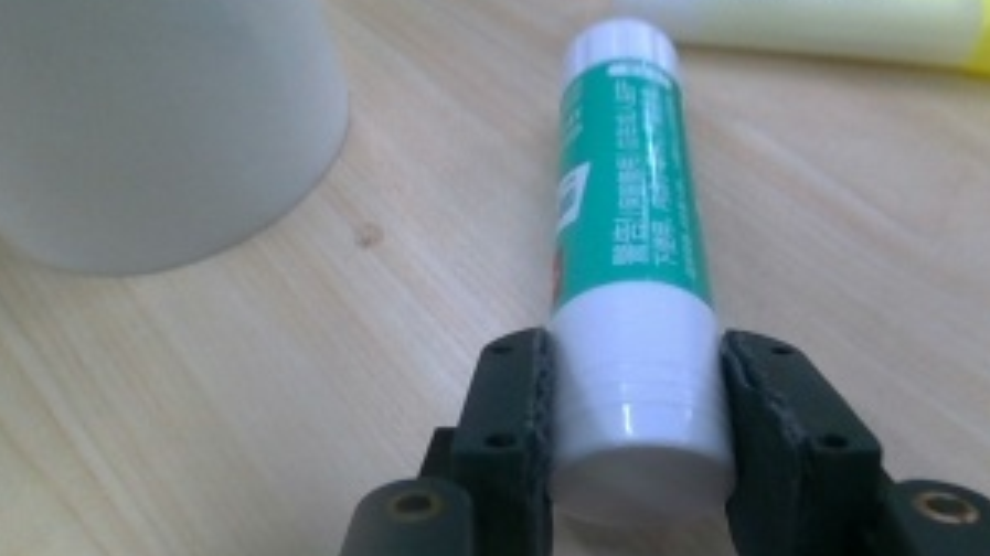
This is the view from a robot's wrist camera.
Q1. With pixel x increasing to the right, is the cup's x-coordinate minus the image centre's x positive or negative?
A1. negative

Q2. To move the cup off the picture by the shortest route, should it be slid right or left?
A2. left

